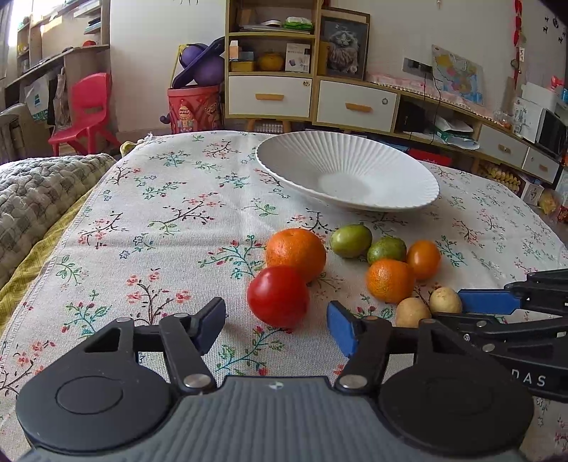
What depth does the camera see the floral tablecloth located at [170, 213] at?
Approximately 238 millimeters.
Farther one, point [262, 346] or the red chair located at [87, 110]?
The red chair located at [87, 110].
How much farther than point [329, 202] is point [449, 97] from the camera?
Approximately 756 millimeters.
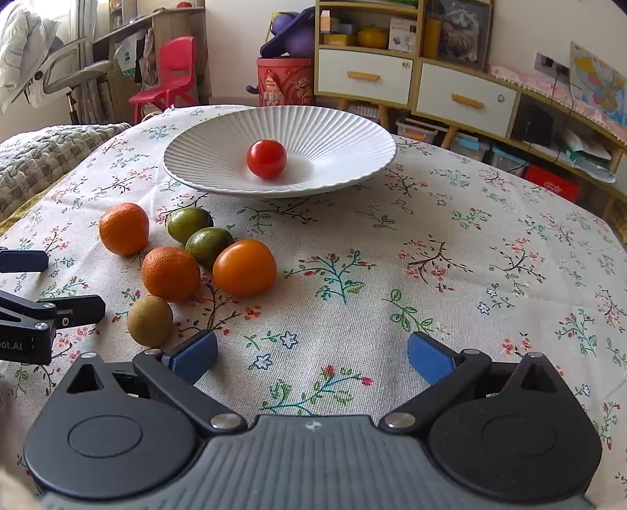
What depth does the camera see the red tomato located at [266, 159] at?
Approximately 243 millimeters.
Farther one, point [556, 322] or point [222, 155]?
Point [222, 155].
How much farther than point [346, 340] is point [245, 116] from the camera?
Approximately 163 millimeters.
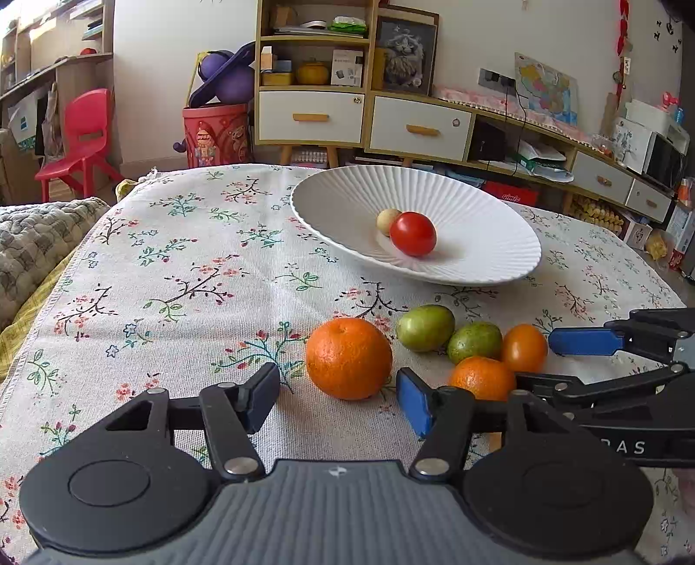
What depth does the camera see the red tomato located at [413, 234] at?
Approximately 240 millimeters.
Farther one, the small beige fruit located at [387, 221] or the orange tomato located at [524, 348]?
The small beige fruit.
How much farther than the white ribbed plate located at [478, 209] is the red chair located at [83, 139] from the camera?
Approximately 596 millimeters.
